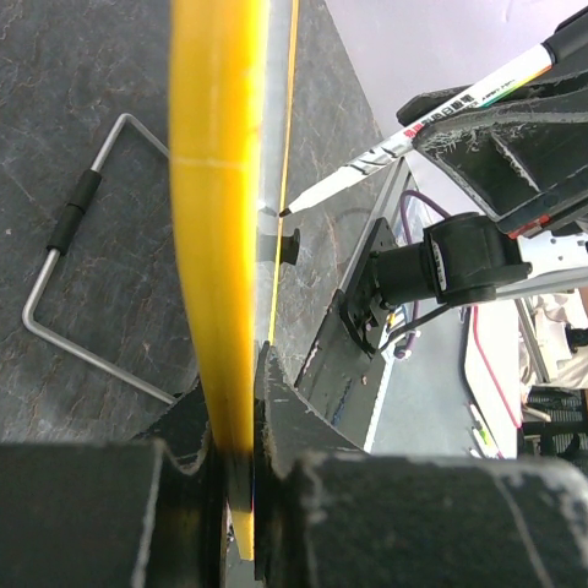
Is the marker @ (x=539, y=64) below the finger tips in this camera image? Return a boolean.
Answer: false
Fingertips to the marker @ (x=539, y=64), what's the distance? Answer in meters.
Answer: roughly 0.176m
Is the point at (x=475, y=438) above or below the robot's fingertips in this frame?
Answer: below
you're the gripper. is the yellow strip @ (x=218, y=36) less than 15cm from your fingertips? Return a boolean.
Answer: true
